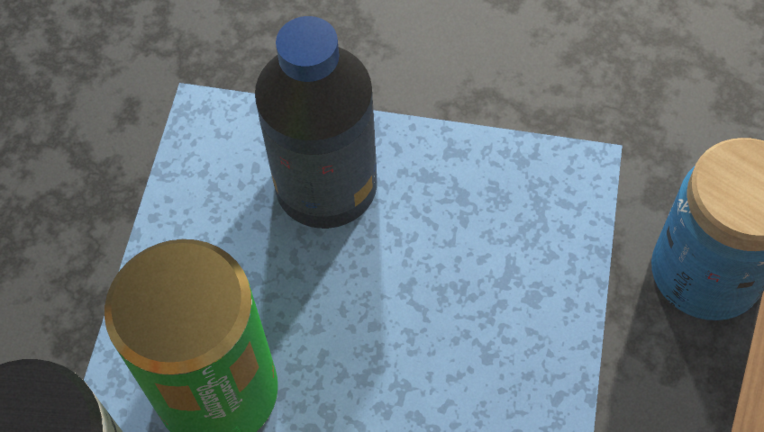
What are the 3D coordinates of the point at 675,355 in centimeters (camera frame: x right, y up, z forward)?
(16.0, -7.6, 61.3)

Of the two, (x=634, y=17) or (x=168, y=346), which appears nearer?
(x=168, y=346)

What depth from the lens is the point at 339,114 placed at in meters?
0.566

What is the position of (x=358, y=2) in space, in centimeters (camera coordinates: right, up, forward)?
(-1.6, 13.9, 73.2)

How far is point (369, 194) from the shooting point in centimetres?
65.1

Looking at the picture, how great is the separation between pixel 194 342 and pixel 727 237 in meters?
0.257

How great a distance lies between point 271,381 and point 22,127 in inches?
9.59

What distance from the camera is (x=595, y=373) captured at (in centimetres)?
60.9

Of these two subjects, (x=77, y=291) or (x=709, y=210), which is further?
(x=77, y=291)

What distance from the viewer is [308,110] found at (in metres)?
0.560

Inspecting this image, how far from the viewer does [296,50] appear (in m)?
0.543

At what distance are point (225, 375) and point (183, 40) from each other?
0.936 ft

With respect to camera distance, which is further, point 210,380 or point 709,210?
point 709,210

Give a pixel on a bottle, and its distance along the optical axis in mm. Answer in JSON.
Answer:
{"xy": [318, 126], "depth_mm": 565}

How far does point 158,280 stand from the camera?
1.661ft

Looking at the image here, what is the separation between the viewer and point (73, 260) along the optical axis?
2.129ft

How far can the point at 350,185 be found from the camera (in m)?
0.620

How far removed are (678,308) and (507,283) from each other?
0.095 metres
